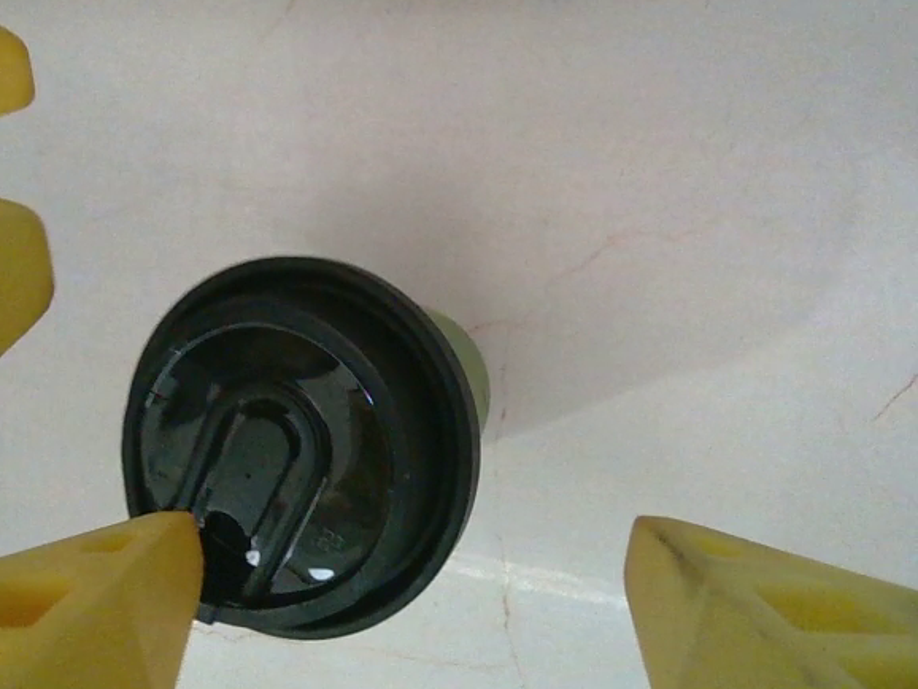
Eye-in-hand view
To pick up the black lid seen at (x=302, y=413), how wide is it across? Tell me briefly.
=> Best guess: 8.2 cm.
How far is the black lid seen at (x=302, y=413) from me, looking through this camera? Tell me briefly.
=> 12.8 cm or so.
